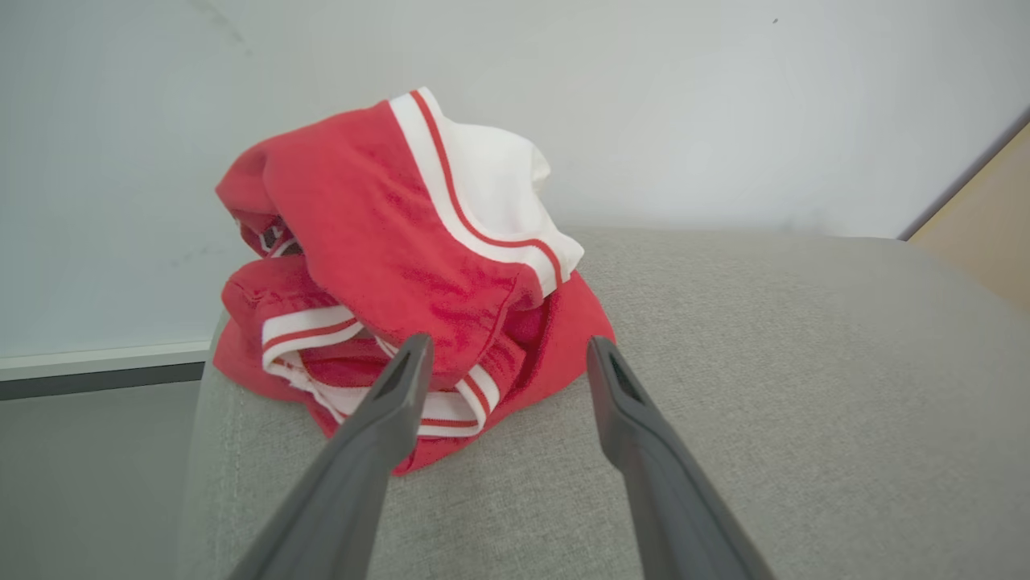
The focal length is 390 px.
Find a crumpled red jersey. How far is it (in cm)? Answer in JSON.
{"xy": [401, 265], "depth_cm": 12.9}
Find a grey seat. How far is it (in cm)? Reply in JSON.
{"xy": [763, 387], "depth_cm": 23.0}
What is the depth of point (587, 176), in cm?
47.5
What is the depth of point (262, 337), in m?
0.14
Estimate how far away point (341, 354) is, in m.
0.15
